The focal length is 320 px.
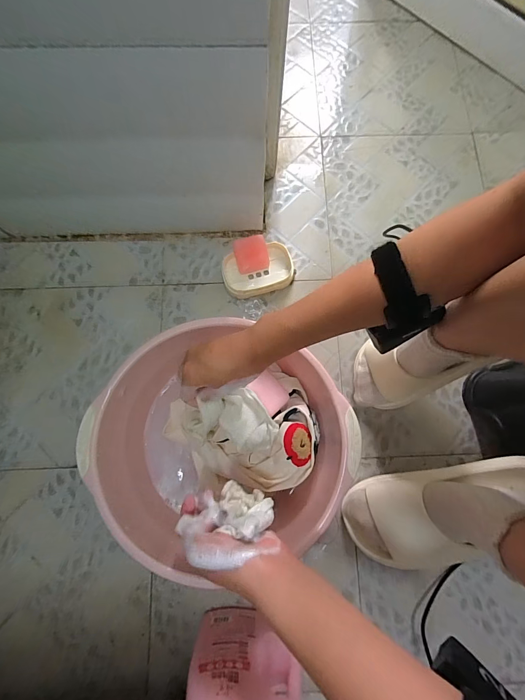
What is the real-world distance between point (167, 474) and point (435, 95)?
918mm

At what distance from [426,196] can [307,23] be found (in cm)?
53.8

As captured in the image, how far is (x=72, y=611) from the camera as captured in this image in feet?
1.516

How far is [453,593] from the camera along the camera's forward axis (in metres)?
0.467

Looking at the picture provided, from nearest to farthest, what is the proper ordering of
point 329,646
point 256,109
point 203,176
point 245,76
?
point 329,646
point 245,76
point 256,109
point 203,176

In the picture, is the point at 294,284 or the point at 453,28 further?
the point at 453,28

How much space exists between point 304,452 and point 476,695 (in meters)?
0.231

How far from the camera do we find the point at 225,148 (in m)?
0.410

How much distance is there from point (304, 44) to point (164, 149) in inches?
23.76

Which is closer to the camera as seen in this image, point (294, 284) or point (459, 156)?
point (294, 284)

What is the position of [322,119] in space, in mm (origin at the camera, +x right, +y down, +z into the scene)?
(126, -482, 670)

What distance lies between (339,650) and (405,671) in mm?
41

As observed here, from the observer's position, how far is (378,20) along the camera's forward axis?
75.6 centimetres

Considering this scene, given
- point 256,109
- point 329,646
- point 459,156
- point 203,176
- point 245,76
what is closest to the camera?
point 329,646

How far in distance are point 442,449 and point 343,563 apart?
0.771 feet

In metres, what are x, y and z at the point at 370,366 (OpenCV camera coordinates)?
(0.165, 0.025, 0.489)

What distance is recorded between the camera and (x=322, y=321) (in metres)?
0.282

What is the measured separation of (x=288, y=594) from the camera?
0.806 feet

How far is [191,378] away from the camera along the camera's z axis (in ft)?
1.107

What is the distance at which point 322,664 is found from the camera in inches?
8.51

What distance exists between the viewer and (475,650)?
45.6 centimetres

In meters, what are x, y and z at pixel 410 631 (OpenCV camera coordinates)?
(0.212, 0.404, 0.459)

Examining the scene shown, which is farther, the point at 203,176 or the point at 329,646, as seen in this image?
the point at 203,176
